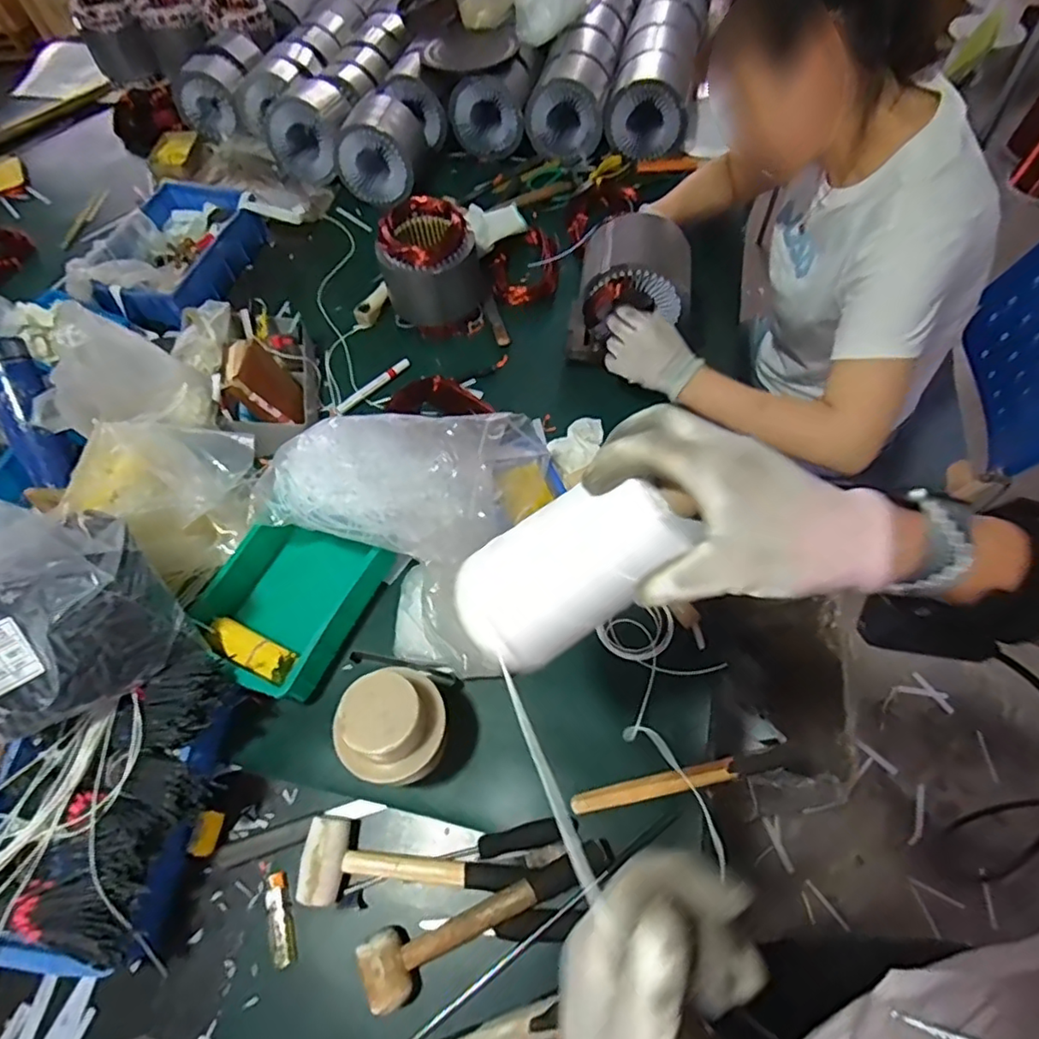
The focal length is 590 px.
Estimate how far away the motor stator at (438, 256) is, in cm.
98.1
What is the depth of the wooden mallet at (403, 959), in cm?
59.0
